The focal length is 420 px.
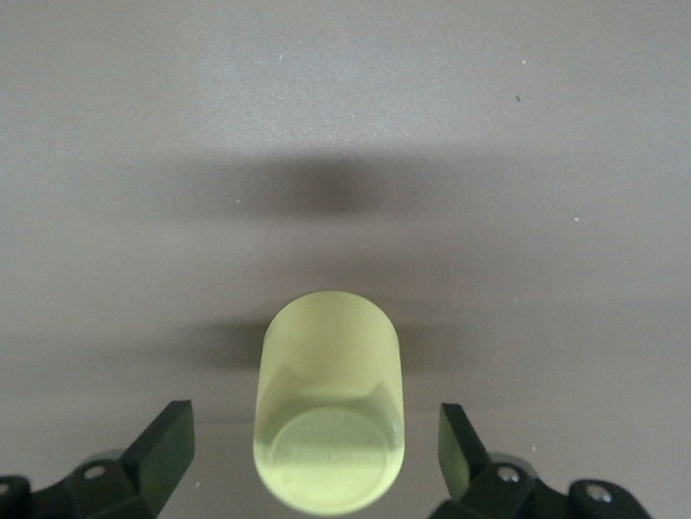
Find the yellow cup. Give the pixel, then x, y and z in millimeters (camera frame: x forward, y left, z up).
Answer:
(329, 401), at (149, 7, -50)

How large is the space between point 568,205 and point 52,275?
27.5cm

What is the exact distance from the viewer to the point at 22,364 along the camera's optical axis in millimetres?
231

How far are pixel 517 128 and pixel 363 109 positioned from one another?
0.078 m

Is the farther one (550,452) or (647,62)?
(550,452)

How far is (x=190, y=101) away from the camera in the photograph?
7.92 inches

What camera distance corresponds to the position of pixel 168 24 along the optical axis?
19.3cm

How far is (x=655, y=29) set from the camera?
0.198 m

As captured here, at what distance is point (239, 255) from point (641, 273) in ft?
0.717

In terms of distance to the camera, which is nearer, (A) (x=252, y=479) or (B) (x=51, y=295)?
(B) (x=51, y=295)

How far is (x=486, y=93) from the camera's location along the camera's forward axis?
203 mm

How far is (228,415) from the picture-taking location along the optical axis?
0.242m

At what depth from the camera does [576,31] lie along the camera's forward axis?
198 millimetres

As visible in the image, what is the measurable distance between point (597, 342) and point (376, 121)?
175 mm

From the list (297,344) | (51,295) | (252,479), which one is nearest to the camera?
(297,344)

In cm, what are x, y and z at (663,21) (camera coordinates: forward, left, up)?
(19.8, -15.0, 11.4)

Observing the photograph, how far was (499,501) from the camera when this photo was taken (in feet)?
0.314

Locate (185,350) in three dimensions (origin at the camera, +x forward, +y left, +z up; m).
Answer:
(0.232, 0.091, -0.050)
